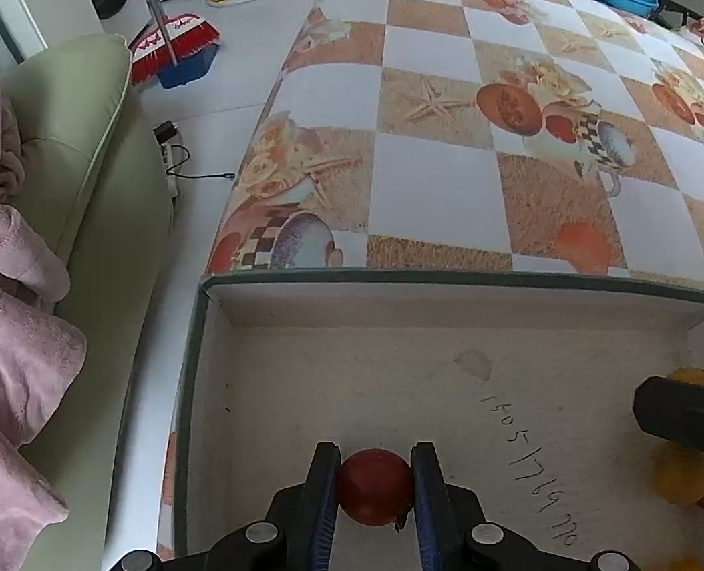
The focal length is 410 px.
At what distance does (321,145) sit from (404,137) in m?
0.043

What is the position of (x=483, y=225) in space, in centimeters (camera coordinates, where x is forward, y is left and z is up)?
(18.0, -5.9, 2.8)

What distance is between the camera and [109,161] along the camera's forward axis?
0.517 m

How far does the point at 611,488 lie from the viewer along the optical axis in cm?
11.6

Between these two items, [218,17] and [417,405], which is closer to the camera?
[417,405]

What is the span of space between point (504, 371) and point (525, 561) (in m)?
0.086

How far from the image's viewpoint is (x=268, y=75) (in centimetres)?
117.9

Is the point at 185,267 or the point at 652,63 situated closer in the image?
the point at 652,63

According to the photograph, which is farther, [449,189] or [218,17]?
[218,17]

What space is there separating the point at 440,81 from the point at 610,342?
7.13 inches

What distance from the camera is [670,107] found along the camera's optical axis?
239 millimetres

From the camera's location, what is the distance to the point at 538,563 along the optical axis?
0.189 ft

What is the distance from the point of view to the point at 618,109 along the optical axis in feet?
0.753

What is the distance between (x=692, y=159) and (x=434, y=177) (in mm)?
205

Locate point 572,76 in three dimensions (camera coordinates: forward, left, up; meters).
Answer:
(0.246, -0.157, 0.163)

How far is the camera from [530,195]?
0.189 metres

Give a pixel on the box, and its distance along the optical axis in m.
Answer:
(439,301), 0.134 m

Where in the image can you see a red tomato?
(374, 485)

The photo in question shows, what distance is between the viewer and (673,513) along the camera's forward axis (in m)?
0.108
